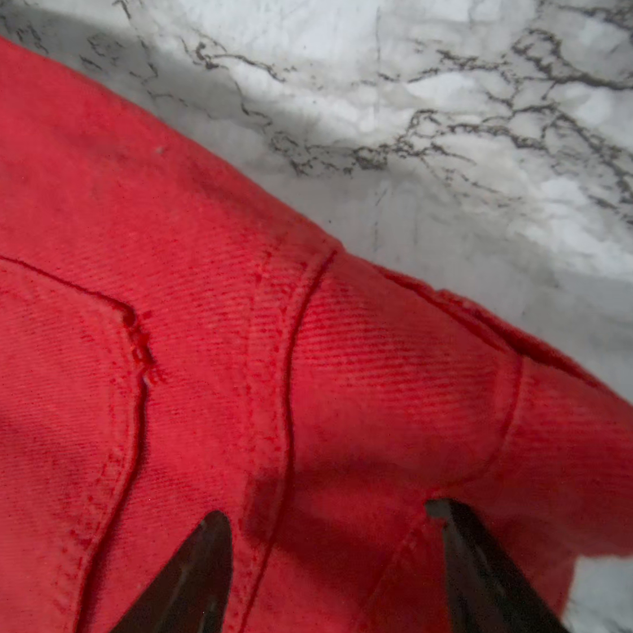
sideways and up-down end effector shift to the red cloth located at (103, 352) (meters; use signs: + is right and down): (-0.063, -0.035)
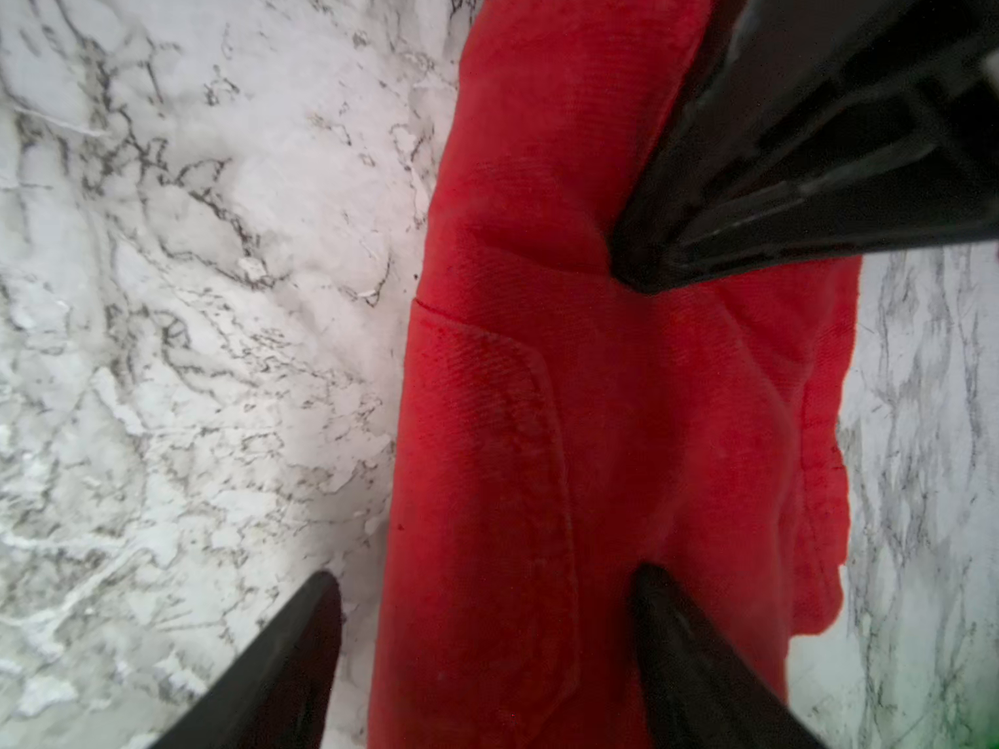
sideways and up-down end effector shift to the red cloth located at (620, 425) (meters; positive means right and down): (0.029, -0.031)
